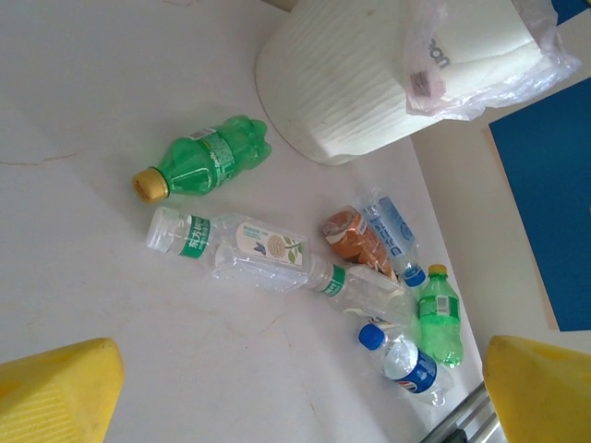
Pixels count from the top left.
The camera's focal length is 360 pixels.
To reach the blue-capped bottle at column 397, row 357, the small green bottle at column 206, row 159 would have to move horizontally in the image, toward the right.
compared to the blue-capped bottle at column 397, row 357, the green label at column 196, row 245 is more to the left in this shot.
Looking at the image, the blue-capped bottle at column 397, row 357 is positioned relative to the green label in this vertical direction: down.
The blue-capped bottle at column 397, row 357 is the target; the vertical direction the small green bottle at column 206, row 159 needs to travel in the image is down.
